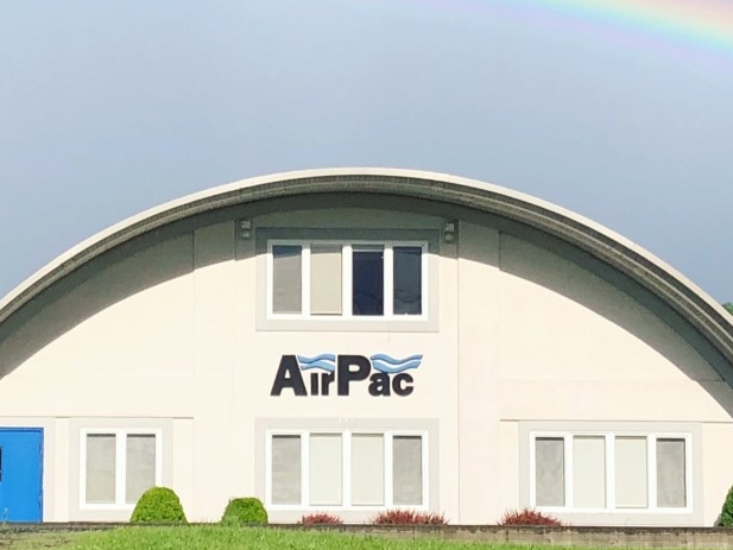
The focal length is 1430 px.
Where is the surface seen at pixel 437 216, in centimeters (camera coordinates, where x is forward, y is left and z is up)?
(2836, -139, 114)

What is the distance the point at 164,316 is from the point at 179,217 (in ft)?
6.47

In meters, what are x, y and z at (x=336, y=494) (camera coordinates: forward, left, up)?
(27.42, 0.57, -4.21)

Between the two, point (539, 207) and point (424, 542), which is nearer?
point (424, 542)

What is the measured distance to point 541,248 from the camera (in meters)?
28.8

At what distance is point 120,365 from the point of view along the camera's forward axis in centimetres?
2725

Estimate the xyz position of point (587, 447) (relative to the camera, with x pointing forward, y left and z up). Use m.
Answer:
(28.39, -4.29, -3.37)

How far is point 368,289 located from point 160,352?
4.25 meters

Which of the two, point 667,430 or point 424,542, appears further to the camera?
point 667,430

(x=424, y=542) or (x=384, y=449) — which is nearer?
(x=424, y=542)

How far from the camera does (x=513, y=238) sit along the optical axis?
1131 inches

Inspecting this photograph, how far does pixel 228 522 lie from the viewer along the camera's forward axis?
997 inches

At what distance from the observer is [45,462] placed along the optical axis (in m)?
26.8

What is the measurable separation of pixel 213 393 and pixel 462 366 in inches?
192

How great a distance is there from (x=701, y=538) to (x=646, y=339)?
19.7 ft

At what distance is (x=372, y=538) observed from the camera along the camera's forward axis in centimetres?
2133

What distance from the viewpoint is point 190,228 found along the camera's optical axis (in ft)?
90.6

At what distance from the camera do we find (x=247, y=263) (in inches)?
1094

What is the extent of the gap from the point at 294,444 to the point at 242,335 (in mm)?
2326

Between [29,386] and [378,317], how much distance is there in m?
6.87

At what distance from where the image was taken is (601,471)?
92.8ft
